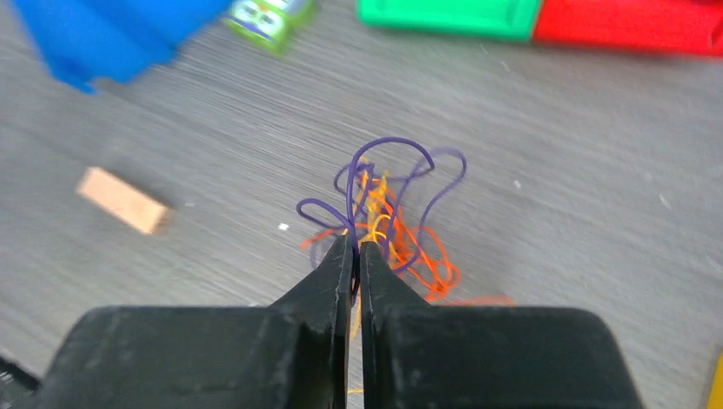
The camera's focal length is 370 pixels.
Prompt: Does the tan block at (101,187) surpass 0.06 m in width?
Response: No.

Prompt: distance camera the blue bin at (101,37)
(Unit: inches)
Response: Roughly 10.5 in.

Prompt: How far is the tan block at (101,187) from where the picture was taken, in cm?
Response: Roughly 29.0 cm.

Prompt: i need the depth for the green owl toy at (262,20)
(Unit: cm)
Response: Roughly 29.1 cm.

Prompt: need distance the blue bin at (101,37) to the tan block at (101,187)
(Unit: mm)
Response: Roughly 112 mm.

